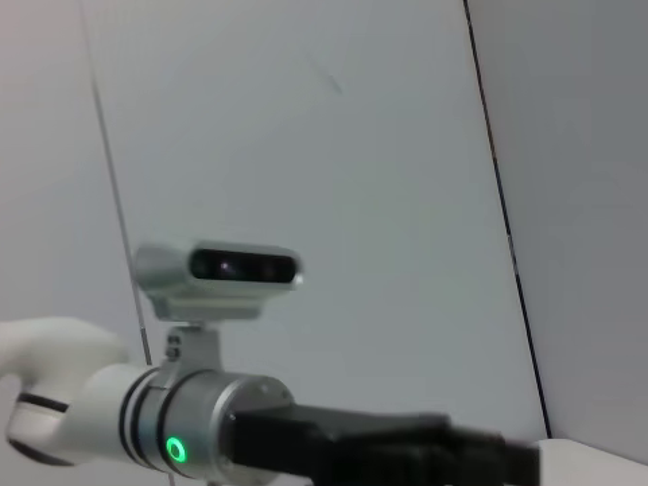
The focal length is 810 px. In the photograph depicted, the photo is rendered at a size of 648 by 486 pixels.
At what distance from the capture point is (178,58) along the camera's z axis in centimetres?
81.2

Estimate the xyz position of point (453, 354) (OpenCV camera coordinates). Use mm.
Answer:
(143, 124, 901)

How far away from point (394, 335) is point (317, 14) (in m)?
0.353

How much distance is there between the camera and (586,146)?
787mm

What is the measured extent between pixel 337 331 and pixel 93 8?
402mm

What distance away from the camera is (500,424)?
91.6cm

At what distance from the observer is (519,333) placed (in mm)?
926

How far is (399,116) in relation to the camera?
887 mm

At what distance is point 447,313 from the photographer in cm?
90.1

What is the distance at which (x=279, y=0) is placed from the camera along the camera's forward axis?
0.846 m

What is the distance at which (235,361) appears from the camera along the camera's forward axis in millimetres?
826

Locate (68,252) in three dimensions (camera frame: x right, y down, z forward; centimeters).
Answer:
(-24.1, 0.9, 77.7)

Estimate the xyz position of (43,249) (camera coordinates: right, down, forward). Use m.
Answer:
(-0.261, 0.006, 0.771)

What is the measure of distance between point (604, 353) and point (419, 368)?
0.192 m

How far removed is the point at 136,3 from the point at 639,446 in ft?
2.147

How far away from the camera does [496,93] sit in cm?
89.8

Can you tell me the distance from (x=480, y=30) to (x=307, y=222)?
0.293 metres

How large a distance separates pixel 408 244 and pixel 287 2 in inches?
11.32
